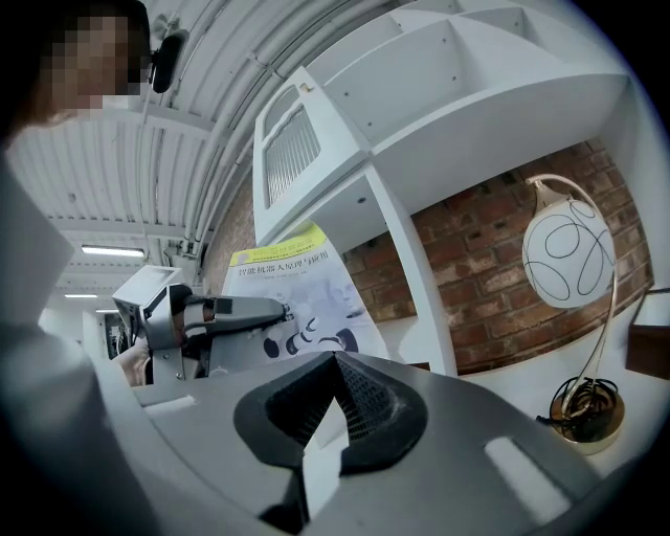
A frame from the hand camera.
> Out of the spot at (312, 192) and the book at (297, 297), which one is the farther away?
The spot at (312, 192).
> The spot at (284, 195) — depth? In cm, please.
28.1 centimetres.
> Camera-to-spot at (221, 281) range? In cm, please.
169.7 centimetres.
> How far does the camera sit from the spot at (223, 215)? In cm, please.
176.1 centimetres.
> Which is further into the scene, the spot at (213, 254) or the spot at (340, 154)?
The spot at (213, 254).
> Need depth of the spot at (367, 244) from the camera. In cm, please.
52.0 centimetres.
